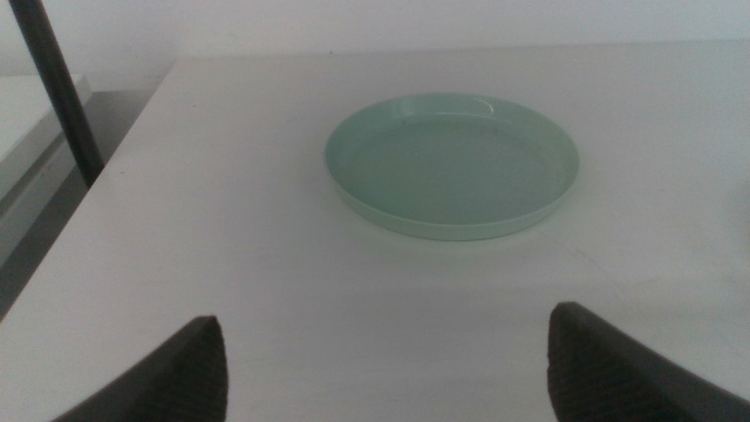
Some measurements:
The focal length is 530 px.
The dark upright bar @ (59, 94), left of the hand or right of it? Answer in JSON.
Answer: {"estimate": "left"}
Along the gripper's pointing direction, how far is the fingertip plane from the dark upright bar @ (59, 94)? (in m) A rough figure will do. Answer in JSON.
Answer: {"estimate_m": 0.29}
